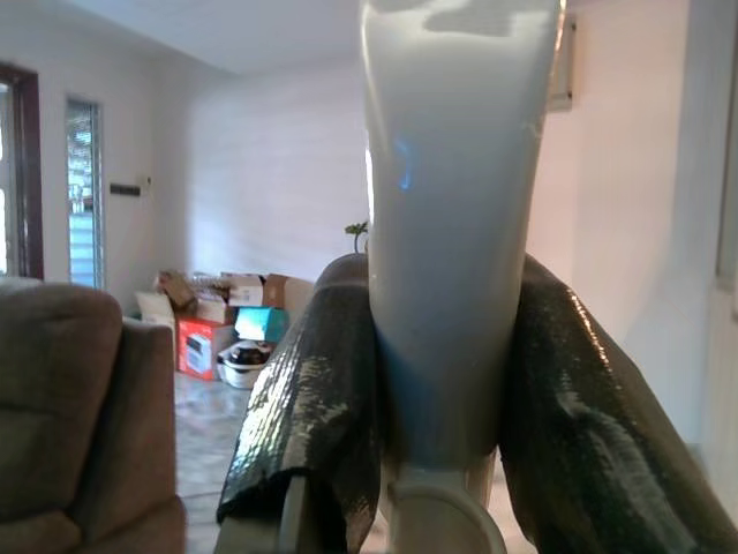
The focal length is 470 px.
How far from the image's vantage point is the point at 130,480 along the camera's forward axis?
0.890 metres

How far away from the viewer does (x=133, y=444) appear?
897 millimetres

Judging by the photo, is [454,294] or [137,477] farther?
[137,477]

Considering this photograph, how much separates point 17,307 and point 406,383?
1013 mm

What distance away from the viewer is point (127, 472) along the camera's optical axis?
0.884 meters

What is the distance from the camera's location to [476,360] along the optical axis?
64 millimetres

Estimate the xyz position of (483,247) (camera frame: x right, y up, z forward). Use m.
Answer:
(0.014, 0.003, 0.058)

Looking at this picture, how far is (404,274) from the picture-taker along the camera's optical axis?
0.061m

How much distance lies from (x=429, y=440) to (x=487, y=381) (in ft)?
0.042

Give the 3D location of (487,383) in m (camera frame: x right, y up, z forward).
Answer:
(0.017, -0.016, 0.066)

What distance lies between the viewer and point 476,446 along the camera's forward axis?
7.1 cm

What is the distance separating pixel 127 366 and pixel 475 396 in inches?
38.81

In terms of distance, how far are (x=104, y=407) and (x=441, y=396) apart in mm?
992

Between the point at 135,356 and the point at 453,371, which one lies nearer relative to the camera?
the point at 453,371

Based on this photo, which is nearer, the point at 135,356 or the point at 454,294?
the point at 454,294

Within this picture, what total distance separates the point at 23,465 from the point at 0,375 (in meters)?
0.158

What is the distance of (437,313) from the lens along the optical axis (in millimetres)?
61

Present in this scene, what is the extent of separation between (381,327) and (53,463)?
0.982 meters

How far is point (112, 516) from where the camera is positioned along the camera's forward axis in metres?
0.864

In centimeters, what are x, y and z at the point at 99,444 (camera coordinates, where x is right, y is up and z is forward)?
(-50.3, -32.4, 86.7)

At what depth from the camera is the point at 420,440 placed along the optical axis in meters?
0.070
